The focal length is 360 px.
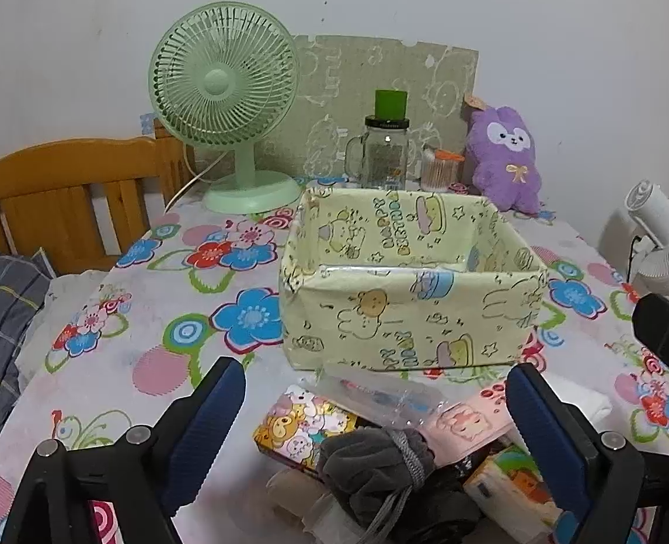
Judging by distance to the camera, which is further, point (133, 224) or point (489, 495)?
point (133, 224)

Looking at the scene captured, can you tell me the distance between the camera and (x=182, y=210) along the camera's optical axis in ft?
1.858

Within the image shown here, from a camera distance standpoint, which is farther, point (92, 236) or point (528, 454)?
point (92, 236)

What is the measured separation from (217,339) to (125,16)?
693 mm

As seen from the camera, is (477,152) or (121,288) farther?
(477,152)

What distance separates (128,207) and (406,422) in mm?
756

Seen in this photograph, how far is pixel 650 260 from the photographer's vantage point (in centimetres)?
59.6

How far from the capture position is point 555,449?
6.9 centimetres

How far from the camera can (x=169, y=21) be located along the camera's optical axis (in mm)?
524

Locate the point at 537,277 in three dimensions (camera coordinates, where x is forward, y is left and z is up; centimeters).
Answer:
(22.9, -14.5, -0.5)

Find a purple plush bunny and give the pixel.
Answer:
[507,159]

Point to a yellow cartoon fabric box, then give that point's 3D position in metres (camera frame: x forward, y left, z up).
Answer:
(411, 284), at (0.228, -0.049, -0.008)

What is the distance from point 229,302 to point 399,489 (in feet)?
0.847

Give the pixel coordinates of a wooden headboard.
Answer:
(61,194)

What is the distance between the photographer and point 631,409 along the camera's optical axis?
0.714ft

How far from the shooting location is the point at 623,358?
0.882 ft

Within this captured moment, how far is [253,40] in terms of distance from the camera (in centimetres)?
38.2

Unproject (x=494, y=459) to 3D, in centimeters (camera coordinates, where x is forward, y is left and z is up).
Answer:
(16.9, -8.7, -10.7)

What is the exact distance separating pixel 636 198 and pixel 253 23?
821mm

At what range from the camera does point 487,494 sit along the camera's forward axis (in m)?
0.151

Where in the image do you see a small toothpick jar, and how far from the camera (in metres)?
[440, 167], 0.603 metres

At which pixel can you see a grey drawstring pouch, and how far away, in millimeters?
(377, 463), 164 millimeters

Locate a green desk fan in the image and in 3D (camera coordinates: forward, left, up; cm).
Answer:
(224, 100), at (41.7, 14.9, 22.0)
